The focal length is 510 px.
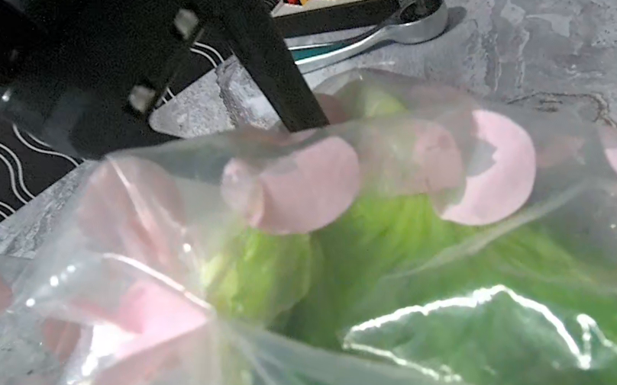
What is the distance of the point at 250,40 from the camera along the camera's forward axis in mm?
152

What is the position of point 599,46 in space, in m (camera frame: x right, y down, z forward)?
(0.148, -0.068, 0.251)

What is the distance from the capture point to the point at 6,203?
21.37 inches

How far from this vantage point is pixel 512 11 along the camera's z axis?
311 mm

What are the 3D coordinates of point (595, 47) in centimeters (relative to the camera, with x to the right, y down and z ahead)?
(14.6, -6.8, 25.2)

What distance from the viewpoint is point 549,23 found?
285mm

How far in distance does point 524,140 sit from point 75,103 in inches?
4.20

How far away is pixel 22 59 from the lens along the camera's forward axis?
135 mm

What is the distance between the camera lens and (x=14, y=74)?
0.442 ft

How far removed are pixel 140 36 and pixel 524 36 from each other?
22.4cm

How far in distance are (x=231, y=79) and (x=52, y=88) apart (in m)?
0.31

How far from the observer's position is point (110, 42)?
139mm

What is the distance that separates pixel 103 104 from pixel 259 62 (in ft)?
0.14

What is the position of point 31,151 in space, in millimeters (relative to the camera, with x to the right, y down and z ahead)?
(-252, -30, 534)

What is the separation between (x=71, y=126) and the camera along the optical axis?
13.3 cm

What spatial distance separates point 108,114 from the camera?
136 millimetres
